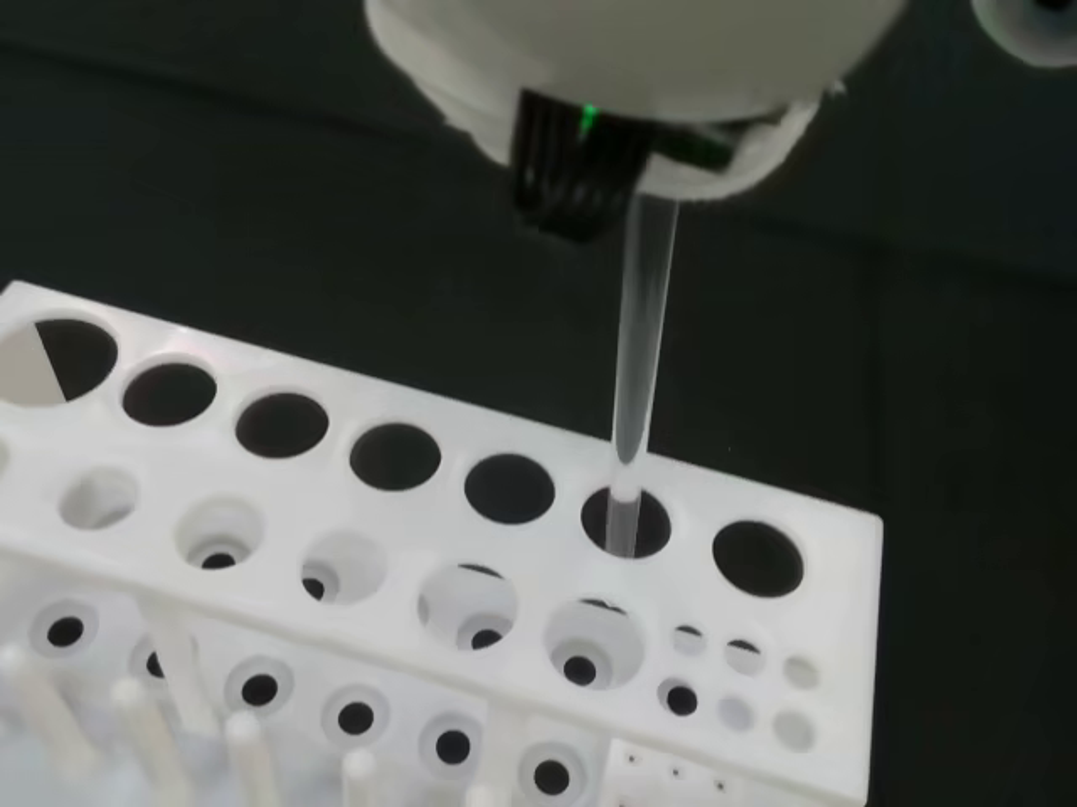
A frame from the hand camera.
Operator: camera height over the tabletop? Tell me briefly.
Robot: The camera is at 28.6 cm.
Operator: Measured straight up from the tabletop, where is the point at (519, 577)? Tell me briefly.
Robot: Its height is 8.6 cm.
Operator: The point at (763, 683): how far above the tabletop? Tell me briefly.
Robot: Its height is 8.6 cm.
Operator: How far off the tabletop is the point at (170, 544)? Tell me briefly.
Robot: Its height is 8.6 cm.
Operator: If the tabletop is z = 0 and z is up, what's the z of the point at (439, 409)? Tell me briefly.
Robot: Its height is 8.6 cm.
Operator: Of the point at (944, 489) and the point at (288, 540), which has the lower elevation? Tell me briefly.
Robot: The point at (944, 489) is lower.
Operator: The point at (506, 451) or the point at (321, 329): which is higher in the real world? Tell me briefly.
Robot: The point at (506, 451) is higher.
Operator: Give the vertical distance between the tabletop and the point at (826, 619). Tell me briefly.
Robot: It's 8.7 cm up.
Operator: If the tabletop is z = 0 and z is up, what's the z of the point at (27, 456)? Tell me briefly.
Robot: Its height is 8.5 cm.
